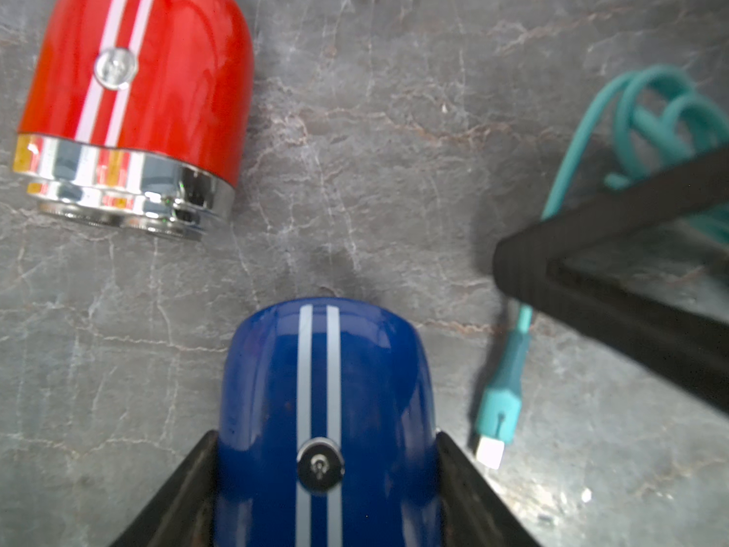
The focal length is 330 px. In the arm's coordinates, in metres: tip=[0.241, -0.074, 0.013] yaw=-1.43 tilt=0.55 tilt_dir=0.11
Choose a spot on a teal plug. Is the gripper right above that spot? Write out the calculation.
Teal plug: at (501, 405)
Going straight down, the gripper lands at: (327, 443)
Gap right in the picture: about 0.053 m
Gap up in the picture: about 0.009 m
Picture right, in the arm's axes = (cos(yaw), sin(yaw)) = (cos(-1.43), sin(-1.43)) = (0.140, -0.990)
Picture up, in the arm's axes = (-sin(yaw), cos(yaw)) = (0.990, 0.140)
Move = gap right * picture right + gap up * picture up = 0.053 * (0.140, -0.990) + 0.009 * (0.990, 0.140) = (0.016, -0.051) m
Target = tip + move = (0.241, -0.074) + (0.016, -0.051) = (0.257, -0.125) m
Length of the move = sqrt(0.016^2 + (-0.051)^2) = 0.053 m
Lined up (within 0.02 m)? 0.053 >= 0.02, so no
